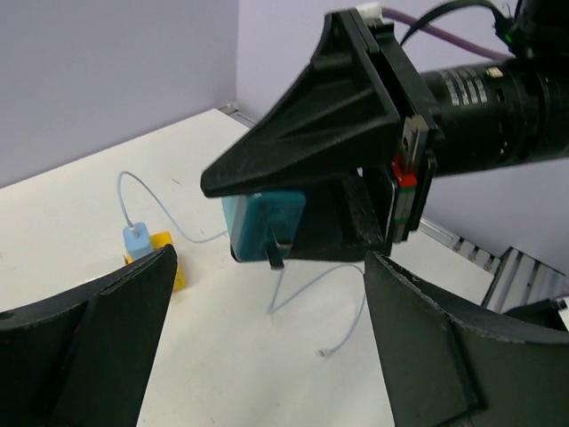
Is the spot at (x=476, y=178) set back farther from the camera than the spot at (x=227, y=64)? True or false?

false

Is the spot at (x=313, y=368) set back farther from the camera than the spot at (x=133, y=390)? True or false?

true

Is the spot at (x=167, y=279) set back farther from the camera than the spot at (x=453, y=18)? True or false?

false

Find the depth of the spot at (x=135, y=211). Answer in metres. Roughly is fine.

~0.58 metres

